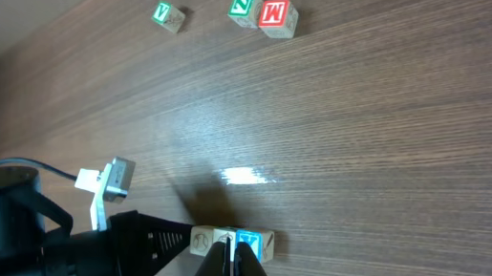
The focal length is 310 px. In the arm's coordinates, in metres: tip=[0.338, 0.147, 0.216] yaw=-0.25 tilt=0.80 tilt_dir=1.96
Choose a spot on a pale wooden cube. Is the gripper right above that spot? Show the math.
Pale wooden cube: at (246, 7)
Where the gripper would land: (360, 221)
Offset right in the picture ≈ -0.104 m
Offset up in the picture ≈ 0.237 m
Picture right, in the arm's axes = (cos(yaw), sin(yaw)) = (cos(-0.25), sin(-0.25)) = (0.969, -0.247)
Picture up, in the arm's axes = (-sin(yaw), cos(yaw)) = (0.247, 0.969)
Move = offset right × picture right + offset up × picture up = -0.104 × (0.969, -0.247) + 0.237 × (0.247, 0.969) = (-0.042, 0.255) m
Target = tip + move = (0.338, 0.147) + (-0.042, 0.255) = (0.296, 0.402) m
Distance to move = √((-0.042)² + 0.255²) = 0.258 m
Lined up (within 0.02 m)? 0.258 ≥ 0.02, so no
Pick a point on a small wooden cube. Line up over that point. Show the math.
Small wooden cube: at (279, 13)
Where the gripper would land: (360, 221)
Offset right in the picture ≈ -0.063 m
Offset up in the picture ≈ 0.214 m
Picture right, in the arm's axes = (cos(yaw), sin(yaw)) = (cos(-0.25), sin(-0.25)) = (0.969, -0.247)
Picture up, in the arm's axes = (-sin(yaw), cos(yaw)) = (0.247, 0.969)
Move = offset right × picture right + offset up × picture up = -0.063 × (0.969, -0.247) + 0.214 × (0.247, 0.969) = (-0.008, 0.223) m
Target = tip + move = (0.338, 0.147) + (-0.008, 0.223) = (0.330, 0.370) m
Distance to move = √((-0.008)² + 0.223²) = 0.223 m
Lined up before the move (within 0.02 m)? 0.223 ≥ 0.02, so no
